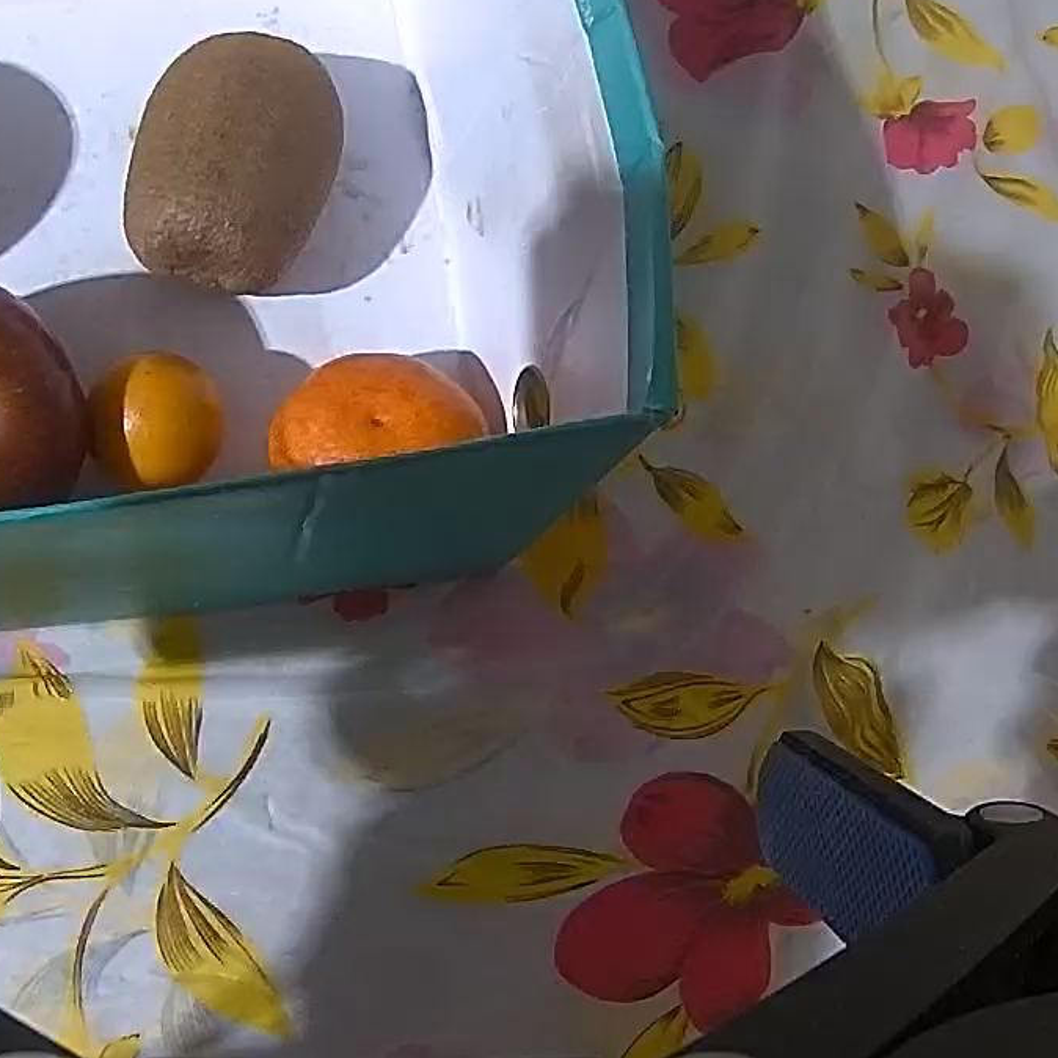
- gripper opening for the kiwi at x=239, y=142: 4.7 cm.
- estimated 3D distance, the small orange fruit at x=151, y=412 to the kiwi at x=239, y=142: 6.4 cm.
